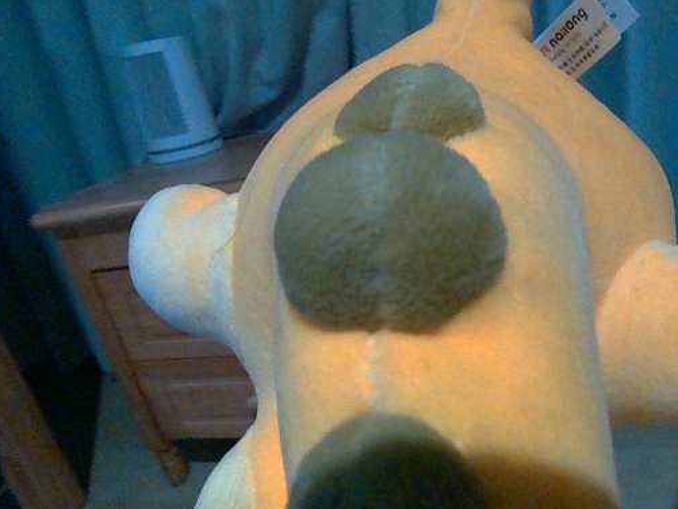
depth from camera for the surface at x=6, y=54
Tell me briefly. Estimated at 1050 mm.
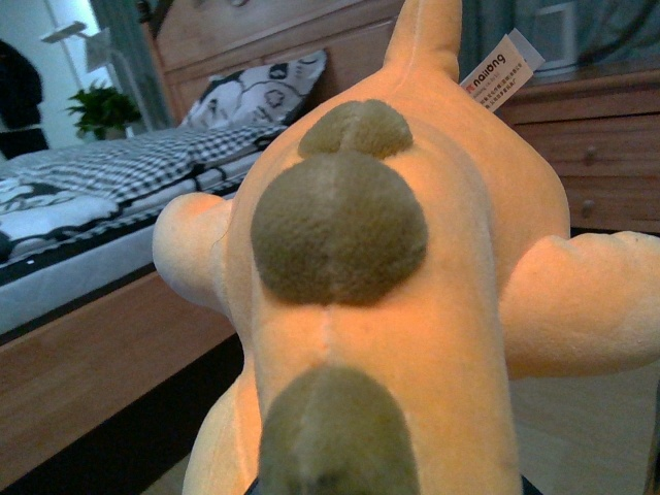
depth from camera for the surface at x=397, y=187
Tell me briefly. Estimated at 66 mm.
